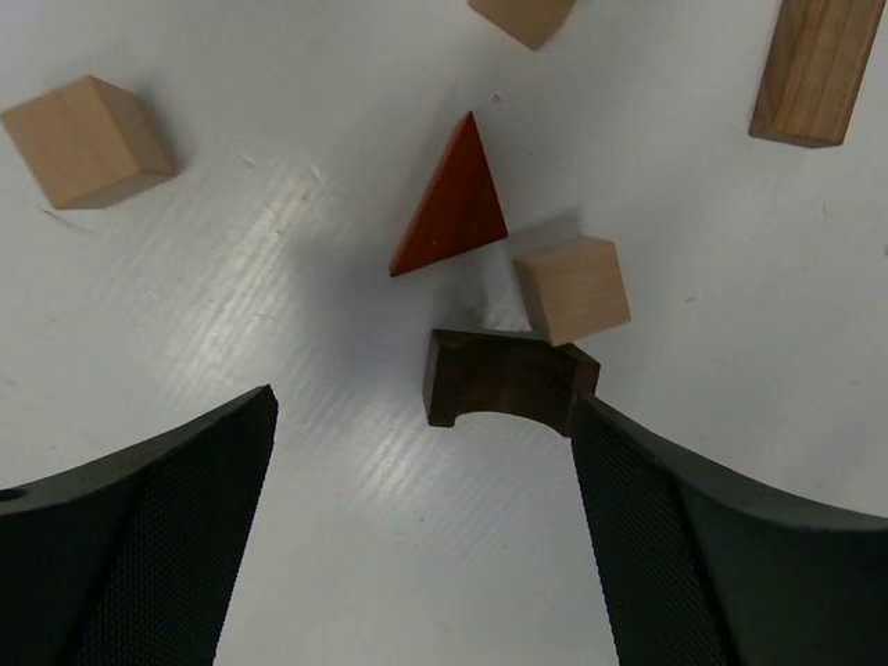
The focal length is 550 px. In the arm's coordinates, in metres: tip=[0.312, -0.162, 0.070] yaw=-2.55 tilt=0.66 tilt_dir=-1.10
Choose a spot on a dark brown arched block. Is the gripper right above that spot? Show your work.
Dark brown arched block: at (514, 375)
Where the gripper would land: (412, 343)
Offset right in the image ≈ 0.038 m
Offset up in the image ≈ -0.011 m
Image right, in the arm's axes = (cos(yaw), sin(yaw)) = (cos(-2.55), sin(-2.55)) = (-0.830, -0.558)
Image up, in the arm's axes = (-sin(yaw), cos(yaw)) = (0.558, -0.830)
Move = offset right × image right + offset up × image up = 0.038 × (-0.830, -0.558) + (-0.011) × (0.558, -0.830) = (-0.038, -0.012) m
New position = tip + move = (0.312, -0.162) + (-0.038, -0.012) = (0.274, -0.174) m
Distance to move = √((-0.038)² + (-0.012)²) = 0.040 m
Lined up (within 0.02 m)? 0.040 ≥ 0.02, so no
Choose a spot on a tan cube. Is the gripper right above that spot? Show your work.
Tan cube: at (88, 139)
Where the gripper would land: (412, 343)
Offset right in the image ≈ -0.097 m
Offset up in the image ≈ 0.071 m
Image right, in the arm's axes = (cos(yaw), sin(yaw)) = (cos(-2.55), sin(-2.55)) = (-0.830, -0.558)
Image up, in the arm's axes = (-sin(yaw), cos(yaw)) = (0.558, -0.830)
Move = offset right × image right + offset up × image up = -0.097 × (-0.830, -0.558) + 0.071 × (0.558, -0.830) = (0.120, -0.005) m
New position = tip + move = (0.312, -0.162) + (0.120, -0.005) = (0.432, -0.167) m
Distance to move = √(0.120² + (-0.005)²) = 0.120 m
Lined up (within 0.02 m)? 0.120 ≥ 0.02, so no
